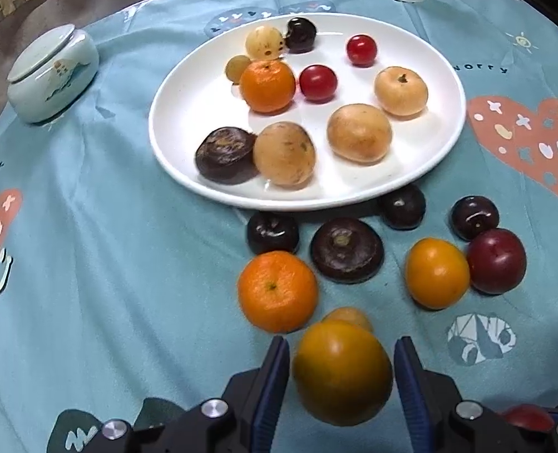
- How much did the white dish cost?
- The photo can't show what the dish cost.
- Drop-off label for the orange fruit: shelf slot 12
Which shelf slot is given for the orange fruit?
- Shelf slot 12
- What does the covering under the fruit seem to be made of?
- It seems to be made of fabric.
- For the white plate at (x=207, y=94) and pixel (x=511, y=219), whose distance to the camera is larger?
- the white plate at (x=207, y=94)
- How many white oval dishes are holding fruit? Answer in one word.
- One
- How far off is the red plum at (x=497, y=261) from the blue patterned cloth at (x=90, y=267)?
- 0.276 m
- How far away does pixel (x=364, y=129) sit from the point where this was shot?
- 0.214 m
